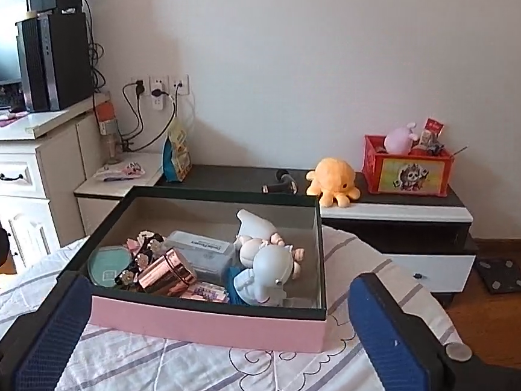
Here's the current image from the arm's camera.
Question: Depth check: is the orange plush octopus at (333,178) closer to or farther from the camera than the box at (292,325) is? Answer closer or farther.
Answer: farther

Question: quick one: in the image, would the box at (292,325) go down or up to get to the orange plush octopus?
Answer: up

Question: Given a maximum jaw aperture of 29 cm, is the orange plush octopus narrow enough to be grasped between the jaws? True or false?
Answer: true

